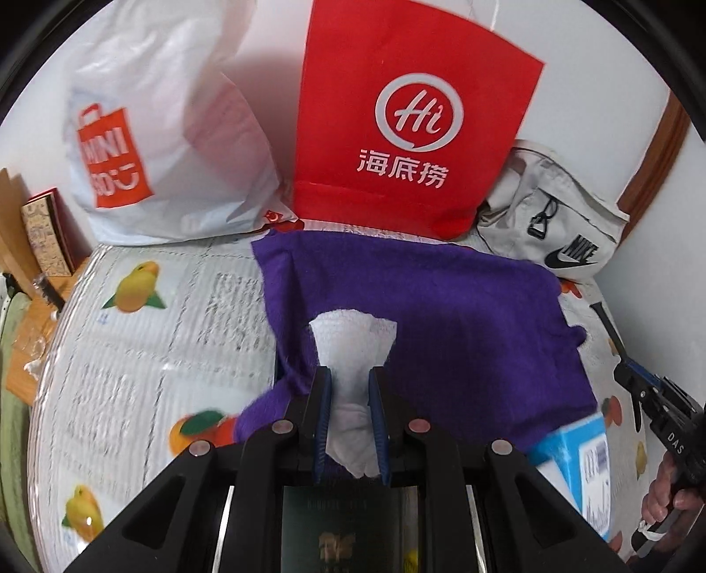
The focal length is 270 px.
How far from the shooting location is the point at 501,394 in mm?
224

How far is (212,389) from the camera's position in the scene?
187 mm

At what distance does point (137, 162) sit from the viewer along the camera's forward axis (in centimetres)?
14.2

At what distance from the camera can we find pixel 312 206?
0.995 feet

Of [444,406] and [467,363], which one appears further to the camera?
[467,363]

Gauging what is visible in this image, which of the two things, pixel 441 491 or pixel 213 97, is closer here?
pixel 441 491

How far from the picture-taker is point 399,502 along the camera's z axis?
0.117 metres

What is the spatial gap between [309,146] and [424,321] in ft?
0.694

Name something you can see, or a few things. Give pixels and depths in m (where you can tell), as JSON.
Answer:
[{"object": "fruit-print tablecloth", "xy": [154, 331], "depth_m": 0.201}, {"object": "crumpled white tissue", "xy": [353, 340], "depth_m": 0.127}, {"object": "purple towel", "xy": [441, 309], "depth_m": 0.270}, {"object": "red paper bag", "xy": [414, 110], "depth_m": 0.200}, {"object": "white plastic shopping bag", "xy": [167, 146], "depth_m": 0.141}, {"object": "blue box", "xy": [573, 459]}]

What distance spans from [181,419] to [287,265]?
156 millimetres

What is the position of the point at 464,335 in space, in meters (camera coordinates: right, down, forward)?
(0.118, 0.030, 0.257)

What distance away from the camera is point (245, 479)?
55 mm

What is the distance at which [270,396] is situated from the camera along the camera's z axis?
0.512ft

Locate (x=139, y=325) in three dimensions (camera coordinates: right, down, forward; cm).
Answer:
(-19.7, 1.8, 19.9)

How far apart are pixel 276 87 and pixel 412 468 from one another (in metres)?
0.380

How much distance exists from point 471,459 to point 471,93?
0.281 meters

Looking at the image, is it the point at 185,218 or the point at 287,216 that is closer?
the point at 185,218

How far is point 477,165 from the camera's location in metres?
0.244
